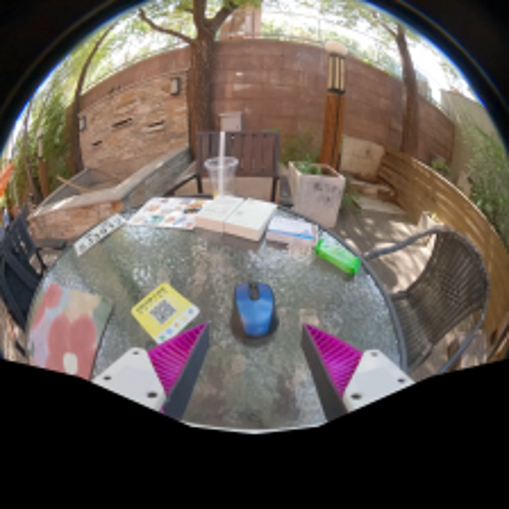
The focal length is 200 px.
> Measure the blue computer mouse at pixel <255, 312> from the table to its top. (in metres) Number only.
0.03
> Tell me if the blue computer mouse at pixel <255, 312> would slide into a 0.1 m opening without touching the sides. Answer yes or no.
yes
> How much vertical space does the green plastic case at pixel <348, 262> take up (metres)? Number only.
0.02
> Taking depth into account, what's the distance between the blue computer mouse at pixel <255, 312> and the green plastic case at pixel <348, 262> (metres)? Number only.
0.20
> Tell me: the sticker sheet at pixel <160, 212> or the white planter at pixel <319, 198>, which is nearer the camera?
sticker sheet
